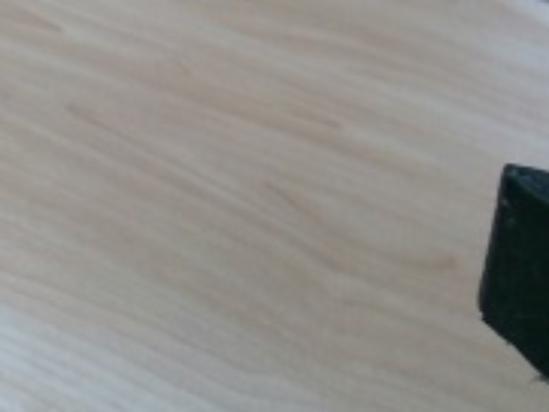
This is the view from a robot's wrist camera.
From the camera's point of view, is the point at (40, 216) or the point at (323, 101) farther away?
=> the point at (323, 101)
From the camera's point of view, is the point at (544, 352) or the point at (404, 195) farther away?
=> the point at (404, 195)
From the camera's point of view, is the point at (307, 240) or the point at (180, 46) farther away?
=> the point at (180, 46)
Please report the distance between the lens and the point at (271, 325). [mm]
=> 306 mm
